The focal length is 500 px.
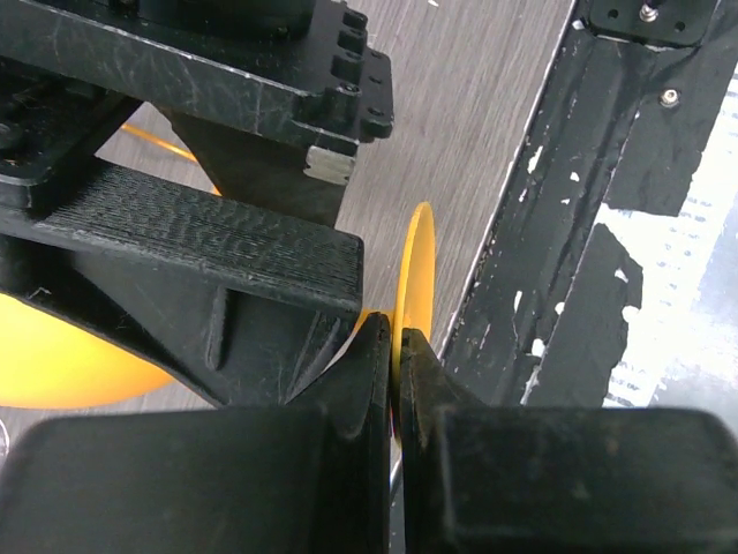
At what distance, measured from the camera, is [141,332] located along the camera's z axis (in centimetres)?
11.7

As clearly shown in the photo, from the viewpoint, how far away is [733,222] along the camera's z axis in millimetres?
279

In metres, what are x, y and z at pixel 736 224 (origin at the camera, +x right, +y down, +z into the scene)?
(0.220, -0.031, 0.279)

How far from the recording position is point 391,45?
0.370 metres

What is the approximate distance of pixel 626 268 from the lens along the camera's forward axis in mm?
300

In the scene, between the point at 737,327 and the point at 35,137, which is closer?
the point at 35,137

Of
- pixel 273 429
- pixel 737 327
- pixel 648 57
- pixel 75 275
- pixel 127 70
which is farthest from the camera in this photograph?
pixel 648 57

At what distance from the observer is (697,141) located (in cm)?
28.8

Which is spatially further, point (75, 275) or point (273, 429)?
point (75, 275)

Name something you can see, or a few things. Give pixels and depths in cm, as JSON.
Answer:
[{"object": "black base bar", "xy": [578, 231], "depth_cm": 31.5}]

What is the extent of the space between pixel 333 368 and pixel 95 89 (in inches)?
2.77

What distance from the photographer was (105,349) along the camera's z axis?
148mm

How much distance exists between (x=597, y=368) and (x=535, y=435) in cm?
30.5

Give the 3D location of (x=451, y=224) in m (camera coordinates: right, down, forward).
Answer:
(0.058, -0.037, 0.347)

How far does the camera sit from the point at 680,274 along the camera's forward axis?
289mm

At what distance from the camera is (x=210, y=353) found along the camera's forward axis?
0.122m

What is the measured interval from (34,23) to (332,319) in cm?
7.0

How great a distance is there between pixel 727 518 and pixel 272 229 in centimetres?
8.5
